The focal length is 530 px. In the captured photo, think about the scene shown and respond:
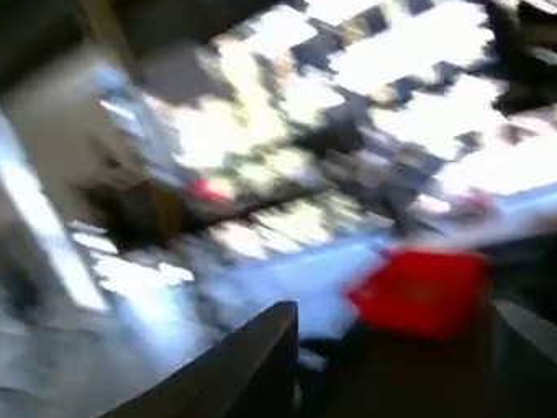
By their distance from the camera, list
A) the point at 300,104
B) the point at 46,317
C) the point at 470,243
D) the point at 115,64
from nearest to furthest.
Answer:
the point at 470,243
the point at 300,104
the point at 115,64
the point at 46,317

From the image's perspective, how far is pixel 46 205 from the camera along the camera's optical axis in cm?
413.2

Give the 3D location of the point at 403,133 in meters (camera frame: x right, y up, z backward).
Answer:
(0.652, 0.388, -2.719)

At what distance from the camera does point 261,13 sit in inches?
125.94

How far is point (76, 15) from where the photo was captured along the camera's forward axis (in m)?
3.62

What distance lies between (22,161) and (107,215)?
5.607ft

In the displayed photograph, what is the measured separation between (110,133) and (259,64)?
1221 millimetres

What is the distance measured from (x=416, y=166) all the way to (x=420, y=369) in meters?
2.06

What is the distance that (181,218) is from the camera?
2609mm

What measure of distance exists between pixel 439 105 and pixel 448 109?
45mm

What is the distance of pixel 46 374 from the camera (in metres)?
3.94

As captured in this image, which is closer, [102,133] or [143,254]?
[143,254]

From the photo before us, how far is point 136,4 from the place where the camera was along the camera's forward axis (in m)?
3.47

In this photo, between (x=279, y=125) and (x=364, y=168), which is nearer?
(x=364, y=168)

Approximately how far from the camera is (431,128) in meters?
2.63

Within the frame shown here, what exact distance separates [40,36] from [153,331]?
2.19 metres

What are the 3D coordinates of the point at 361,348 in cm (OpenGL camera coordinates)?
(10.3, -17.2, -63.9)

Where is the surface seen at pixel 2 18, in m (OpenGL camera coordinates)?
(-1.821, 1.257, -3.777)

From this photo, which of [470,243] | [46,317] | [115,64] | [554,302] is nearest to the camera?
[554,302]

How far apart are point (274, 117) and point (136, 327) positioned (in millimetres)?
2116

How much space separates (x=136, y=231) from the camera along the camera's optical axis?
2.63 meters

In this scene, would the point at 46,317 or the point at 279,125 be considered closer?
the point at 279,125

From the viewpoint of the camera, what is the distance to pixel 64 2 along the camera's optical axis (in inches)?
142.61
